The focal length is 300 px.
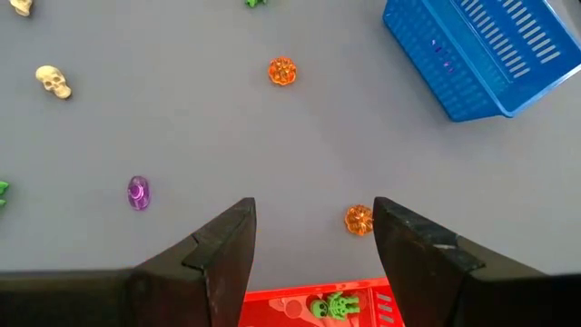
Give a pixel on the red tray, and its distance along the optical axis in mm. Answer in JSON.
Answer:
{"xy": [273, 307], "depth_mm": 208}

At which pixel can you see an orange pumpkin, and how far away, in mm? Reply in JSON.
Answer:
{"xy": [359, 221], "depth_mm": 232}

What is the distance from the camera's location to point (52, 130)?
212 mm

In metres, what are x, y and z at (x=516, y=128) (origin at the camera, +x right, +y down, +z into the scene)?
(0.230, -0.035, 0.295)

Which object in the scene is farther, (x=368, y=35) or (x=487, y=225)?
(x=368, y=35)

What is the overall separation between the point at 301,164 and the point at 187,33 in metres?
0.150

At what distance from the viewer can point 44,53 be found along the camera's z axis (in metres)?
0.224

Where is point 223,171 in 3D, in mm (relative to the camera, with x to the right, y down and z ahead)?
(-51, 6, 229)

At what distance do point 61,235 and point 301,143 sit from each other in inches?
7.27

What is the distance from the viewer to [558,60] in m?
0.262

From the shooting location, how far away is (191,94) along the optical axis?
0.783ft

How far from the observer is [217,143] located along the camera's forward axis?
0.233m

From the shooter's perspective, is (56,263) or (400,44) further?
(400,44)

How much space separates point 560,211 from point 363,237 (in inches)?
8.11

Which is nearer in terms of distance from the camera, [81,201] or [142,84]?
[81,201]

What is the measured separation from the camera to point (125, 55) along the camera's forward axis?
236 mm

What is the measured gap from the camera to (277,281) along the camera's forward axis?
21.8 cm

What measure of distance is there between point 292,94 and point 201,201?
0.386 feet

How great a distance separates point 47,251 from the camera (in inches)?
7.64
